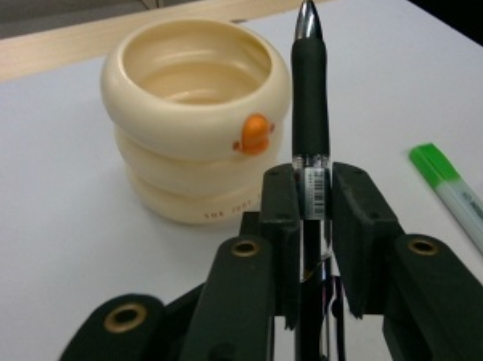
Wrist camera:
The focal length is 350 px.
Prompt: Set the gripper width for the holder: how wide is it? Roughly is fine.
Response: 9 centimetres

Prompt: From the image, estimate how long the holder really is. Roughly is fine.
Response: 12 centimetres

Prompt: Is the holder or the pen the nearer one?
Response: The pen

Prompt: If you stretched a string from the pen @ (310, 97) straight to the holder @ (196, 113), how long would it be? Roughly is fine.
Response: 8 centimetres

